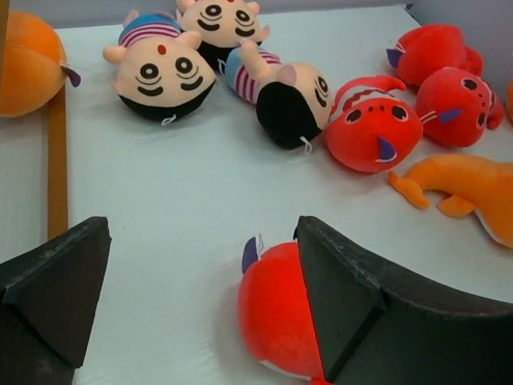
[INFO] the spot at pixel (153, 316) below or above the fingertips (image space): below
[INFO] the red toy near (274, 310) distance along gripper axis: 4.6 cm
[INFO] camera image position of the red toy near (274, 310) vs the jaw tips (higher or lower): lower
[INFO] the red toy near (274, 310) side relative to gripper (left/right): right
